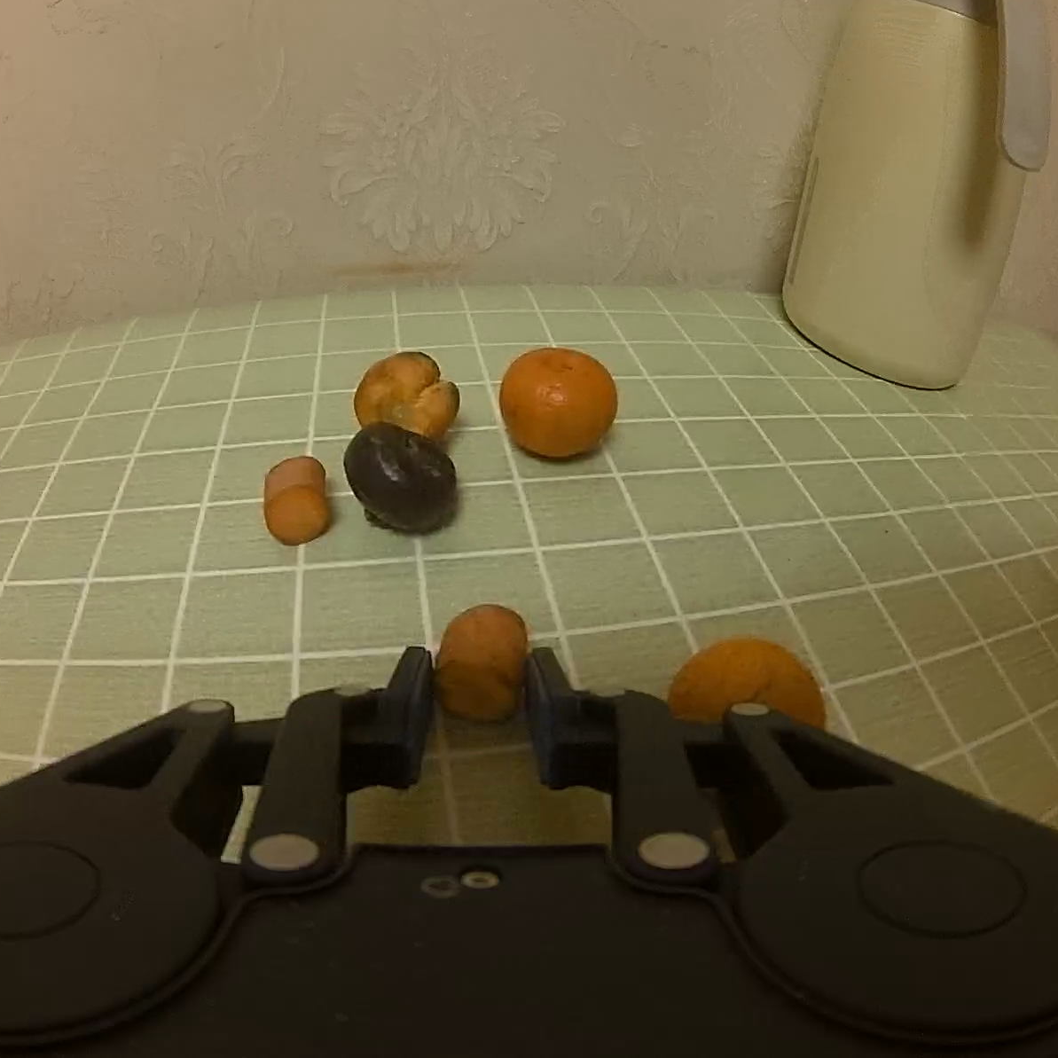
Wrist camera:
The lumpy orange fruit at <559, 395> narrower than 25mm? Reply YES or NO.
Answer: NO.
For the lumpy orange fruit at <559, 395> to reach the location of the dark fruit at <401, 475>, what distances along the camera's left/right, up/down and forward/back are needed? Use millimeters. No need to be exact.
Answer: Left 52mm; down 30mm; back 29mm.
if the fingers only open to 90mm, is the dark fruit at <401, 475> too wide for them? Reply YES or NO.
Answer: NO.
